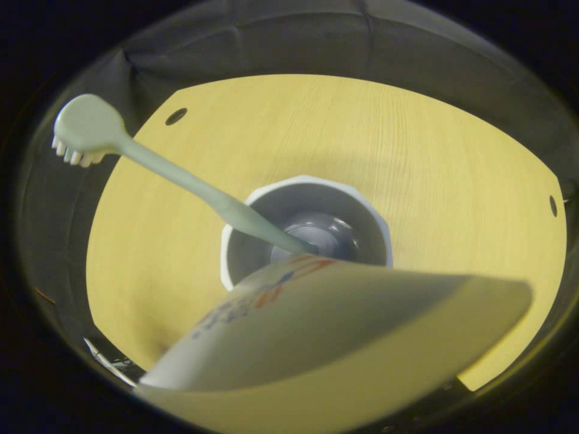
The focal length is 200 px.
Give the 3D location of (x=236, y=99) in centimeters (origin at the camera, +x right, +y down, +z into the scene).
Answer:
(-9.6, -22.8, 26.5)

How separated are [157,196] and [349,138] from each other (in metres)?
0.269

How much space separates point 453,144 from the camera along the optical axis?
0.577 ft

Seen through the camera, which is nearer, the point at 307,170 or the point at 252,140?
the point at 307,170

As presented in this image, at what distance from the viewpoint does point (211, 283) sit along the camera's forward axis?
18.1 centimetres

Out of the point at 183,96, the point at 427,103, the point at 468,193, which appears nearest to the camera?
the point at 468,193

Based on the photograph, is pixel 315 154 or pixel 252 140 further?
pixel 252 140

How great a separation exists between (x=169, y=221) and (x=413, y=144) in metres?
0.322

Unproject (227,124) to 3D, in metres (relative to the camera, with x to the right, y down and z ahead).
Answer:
(-0.093, -0.153, 0.244)

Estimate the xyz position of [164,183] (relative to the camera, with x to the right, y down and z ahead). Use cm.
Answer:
(-18.0, -5.5, 23.2)

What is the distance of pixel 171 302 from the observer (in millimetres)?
182

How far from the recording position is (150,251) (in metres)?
0.206

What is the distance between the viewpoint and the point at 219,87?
0.969 ft

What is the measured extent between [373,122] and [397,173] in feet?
0.299

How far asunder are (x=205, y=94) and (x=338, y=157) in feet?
1.076

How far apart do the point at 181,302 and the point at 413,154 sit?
1.103 feet

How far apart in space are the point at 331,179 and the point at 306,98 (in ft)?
0.540

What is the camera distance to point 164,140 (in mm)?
267

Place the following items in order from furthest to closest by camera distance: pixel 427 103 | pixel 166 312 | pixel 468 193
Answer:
pixel 427 103 → pixel 166 312 → pixel 468 193

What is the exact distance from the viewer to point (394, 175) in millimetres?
180

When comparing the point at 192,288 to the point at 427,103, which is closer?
the point at 192,288

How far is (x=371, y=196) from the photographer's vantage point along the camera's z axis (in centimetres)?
17.8

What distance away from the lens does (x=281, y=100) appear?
0.242 metres
